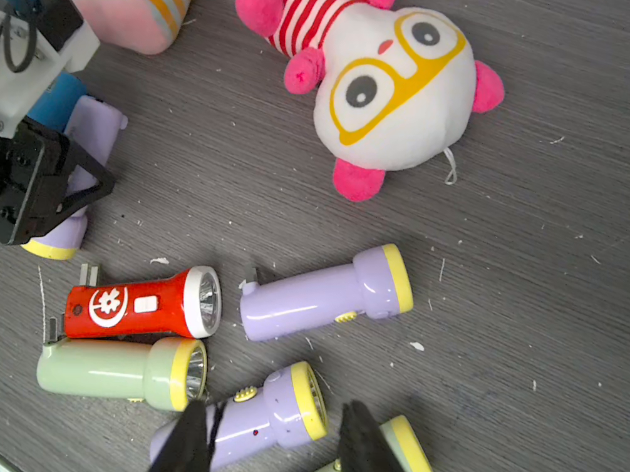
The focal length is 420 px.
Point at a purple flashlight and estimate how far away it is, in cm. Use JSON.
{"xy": [329, 295], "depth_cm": 29.0}
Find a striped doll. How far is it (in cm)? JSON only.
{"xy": [387, 62], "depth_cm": 28.0}
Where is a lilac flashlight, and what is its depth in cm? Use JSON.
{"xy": [95, 123], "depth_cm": 34.0}
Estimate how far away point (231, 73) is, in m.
0.387
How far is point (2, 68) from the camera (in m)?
0.221
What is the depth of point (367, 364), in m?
0.310
